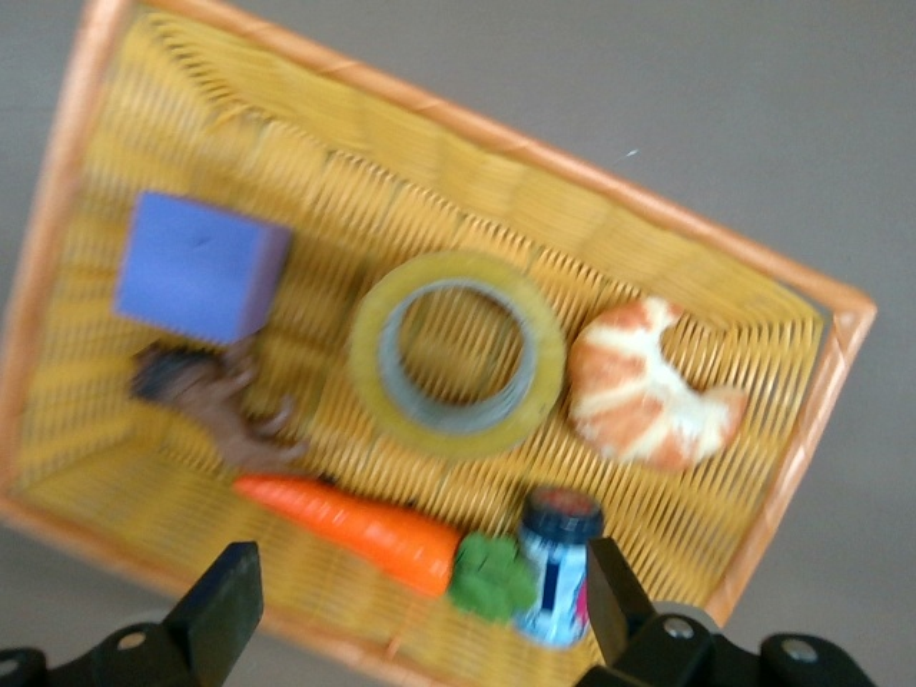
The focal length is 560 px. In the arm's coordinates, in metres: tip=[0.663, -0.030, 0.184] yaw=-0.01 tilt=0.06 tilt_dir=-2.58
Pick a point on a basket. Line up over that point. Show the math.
Basket: pixel (192, 99)
Going straight down, the gripper lands at: (453, 411)
Gap right in the image ≈ -0.138 m
Gap up in the image ≈ 0.172 m
Image right, in the arm's axes = (cos(yaw), sin(yaw)) = (cos(-0.01), sin(-0.01)) = (1.000, -0.010)
Image up, in the arm's axes = (-sin(yaw), cos(yaw)) = (0.010, 1.000)
Move = gap right × image right + gap up × image up = -0.138 × (1.000, -0.010) + 0.172 × (0.010, 1.000) = (-0.136, 0.173) m
New position = tip + move = (0.663, -0.030) + (-0.136, 0.173) = (0.527, 0.143) m
Distance to move = √((-0.136)² + 0.173²) = 0.220 m
Lined up already (within 0.02 m)? 0.220 ≥ 0.02, so no
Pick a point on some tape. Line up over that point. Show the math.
Tape: pixel (484, 428)
Going straight down, the gripper lands at: (453, 411)
Gap right in the image ≈ 0.017 m
Gap up in the image ≈ -0.003 m
Image right, in the arm's axes = (cos(yaw), sin(yaw)) = (cos(-0.01), sin(-0.01)) = (1.000, -0.010)
Image up, in the arm's axes = (-sin(yaw), cos(yaw)) = (0.010, 1.000)
Move = gap right × image right + gap up × image up = 0.017 × (1.000, -0.010) + (-0.003) × (0.010, 1.000) = (0.017, -0.003) m
New position = tip + move = (0.663, -0.030) + (0.017, -0.003) = (0.680, -0.033) m
Distance to move = √(0.017² + (-0.003)²) = 0.017 m
Lined up already (within 0.02 m)? 0.017 < 0.02, so yes
